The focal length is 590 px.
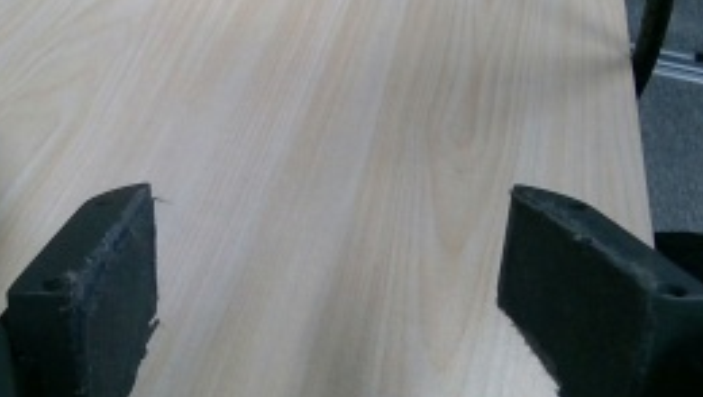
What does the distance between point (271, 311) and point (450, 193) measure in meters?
0.082

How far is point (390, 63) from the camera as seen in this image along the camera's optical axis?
267 millimetres

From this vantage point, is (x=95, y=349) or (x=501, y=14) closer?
(x=95, y=349)

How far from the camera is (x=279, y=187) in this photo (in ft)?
0.709

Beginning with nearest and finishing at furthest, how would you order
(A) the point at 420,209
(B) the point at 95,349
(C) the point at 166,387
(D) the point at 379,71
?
(B) the point at 95,349
(C) the point at 166,387
(A) the point at 420,209
(D) the point at 379,71

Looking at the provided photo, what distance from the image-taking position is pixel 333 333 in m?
0.183

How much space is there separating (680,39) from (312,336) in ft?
5.167

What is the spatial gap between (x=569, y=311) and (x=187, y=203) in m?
0.149

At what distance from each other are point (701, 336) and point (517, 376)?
0.378 feet

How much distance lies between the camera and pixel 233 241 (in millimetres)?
199

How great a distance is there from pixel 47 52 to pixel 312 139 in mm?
129

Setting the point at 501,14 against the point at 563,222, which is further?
the point at 501,14

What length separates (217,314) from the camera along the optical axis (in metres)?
0.182

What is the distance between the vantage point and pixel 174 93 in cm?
24.0

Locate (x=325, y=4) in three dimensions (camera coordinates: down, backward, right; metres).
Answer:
(-0.097, -0.291, -0.013)

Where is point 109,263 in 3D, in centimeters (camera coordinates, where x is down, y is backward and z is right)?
(0.9, -7.7, -3.3)

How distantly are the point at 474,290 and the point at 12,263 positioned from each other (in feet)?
0.505

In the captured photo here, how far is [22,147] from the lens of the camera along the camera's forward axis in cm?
21.3

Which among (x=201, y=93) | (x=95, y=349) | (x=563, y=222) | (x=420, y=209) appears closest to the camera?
(x=95, y=349)

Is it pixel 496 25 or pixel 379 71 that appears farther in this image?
pixel 496 25

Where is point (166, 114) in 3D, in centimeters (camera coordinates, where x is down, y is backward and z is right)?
(-3.4, -23.2, -7.6)

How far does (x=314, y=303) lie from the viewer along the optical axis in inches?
7.42

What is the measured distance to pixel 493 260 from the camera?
20.7 cm
